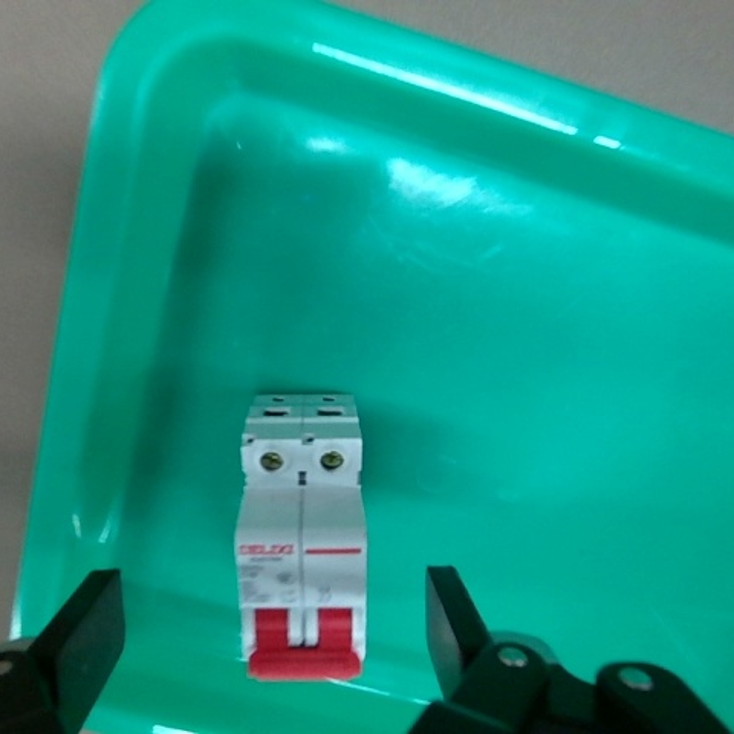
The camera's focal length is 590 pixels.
<question>Estimate depth: the green tray. Report lengths in mm. No need to be exact.</question>
<answer>211mm</answer>
<question>Please check if the breaker's width goes beyond 20mm.</question>
<answer>yes</answer>
<question>How long is the breaker, as best you can tell in mm? No need to be exact.</question>
<answer>89mm</answer>
